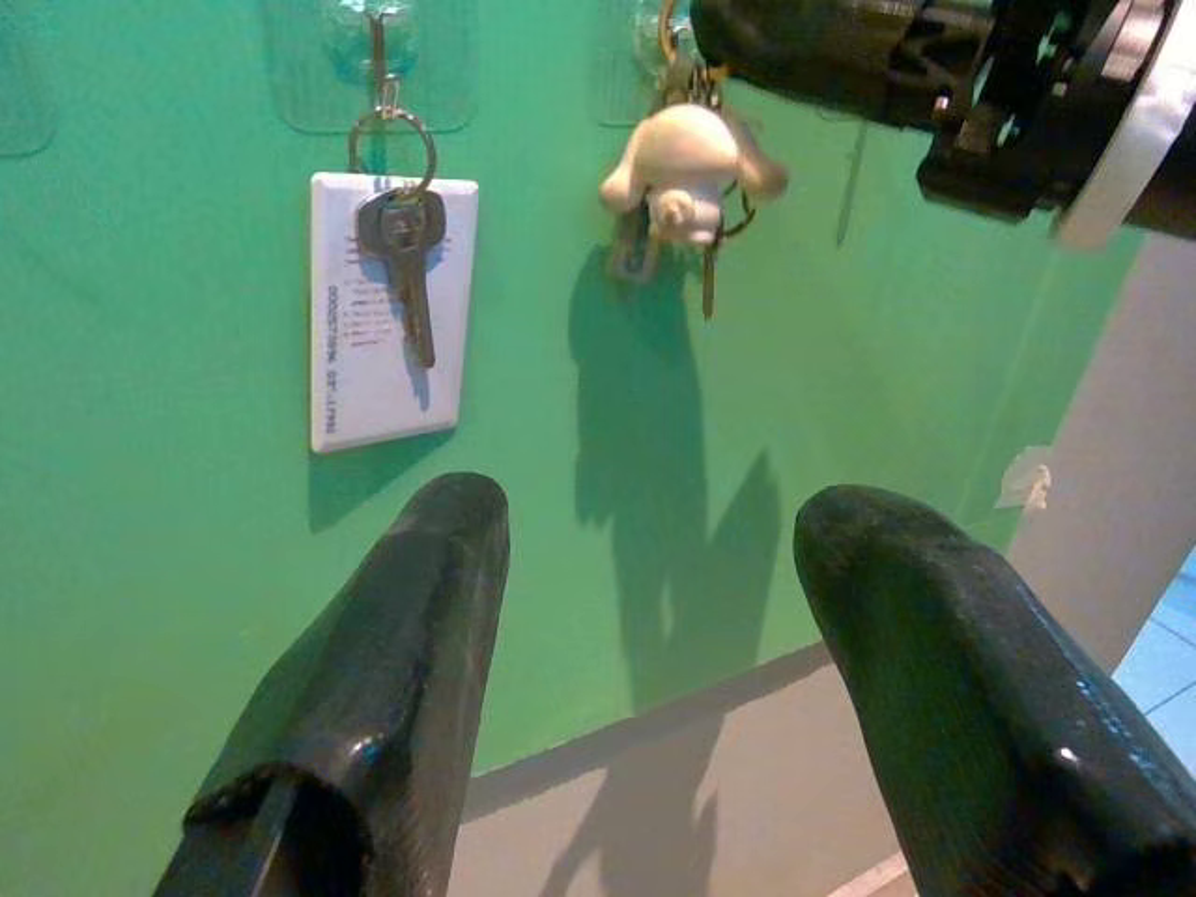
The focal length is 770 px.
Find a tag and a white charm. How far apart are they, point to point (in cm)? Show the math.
Tag: pixel (370, 391), depth ≈ 23.3 cm
White charm: pixel (686, 154), depth ≈ 20.7 cm
Offset in the image plane ≈ 11.3 cm
Depth offset = 23.3 − 20.7 = 2.6 cm
Straight-line distance = √(offset in the image plane² + depth offset²) = √(11.3² + 2.6²) = 11.6 cm
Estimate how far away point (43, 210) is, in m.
0.17
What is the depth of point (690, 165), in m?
0.21
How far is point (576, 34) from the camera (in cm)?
21.6
